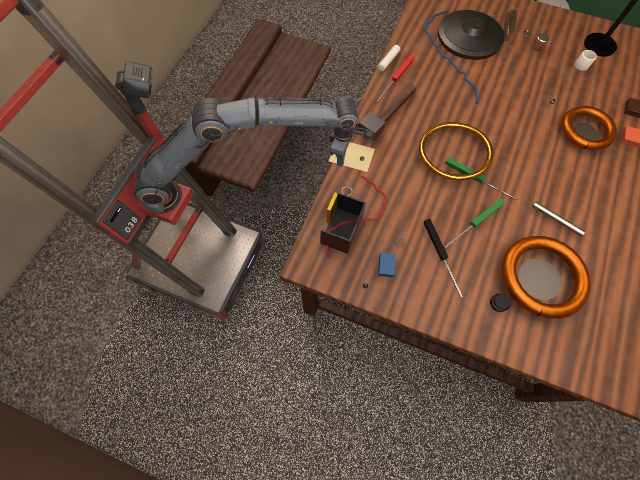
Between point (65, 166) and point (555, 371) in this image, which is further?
point (65, 166)

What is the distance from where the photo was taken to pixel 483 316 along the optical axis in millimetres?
1500

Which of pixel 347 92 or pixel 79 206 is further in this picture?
pixel 347 92

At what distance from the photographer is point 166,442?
2.020 m

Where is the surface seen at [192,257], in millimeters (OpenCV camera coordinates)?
(-713, 98, 2213)

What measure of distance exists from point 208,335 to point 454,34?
2079 mm

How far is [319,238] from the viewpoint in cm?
162.2

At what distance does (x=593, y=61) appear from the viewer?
1948 mm

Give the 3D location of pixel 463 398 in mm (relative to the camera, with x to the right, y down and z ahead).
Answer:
(766, 847, 2112)

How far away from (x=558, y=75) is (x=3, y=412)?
3.212 m

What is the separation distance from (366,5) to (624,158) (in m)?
2.413

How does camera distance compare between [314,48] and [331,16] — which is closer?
[314,48]

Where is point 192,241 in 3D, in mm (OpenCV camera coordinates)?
(-726, 9, 2251)

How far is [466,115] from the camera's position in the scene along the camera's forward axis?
1877mm

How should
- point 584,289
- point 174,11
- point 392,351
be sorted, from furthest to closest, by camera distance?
point 174,11, point 392,351, point 584,289

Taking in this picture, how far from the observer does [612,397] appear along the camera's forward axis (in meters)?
1.391

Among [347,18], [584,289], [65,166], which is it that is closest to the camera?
[584,289]

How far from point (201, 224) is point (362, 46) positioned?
194.9 cm

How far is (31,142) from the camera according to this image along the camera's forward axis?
2128 millimetres

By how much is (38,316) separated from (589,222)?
9.376 ft

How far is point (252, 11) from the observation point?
3269mm

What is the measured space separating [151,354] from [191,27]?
7.985 feet

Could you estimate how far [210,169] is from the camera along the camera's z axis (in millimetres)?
2077
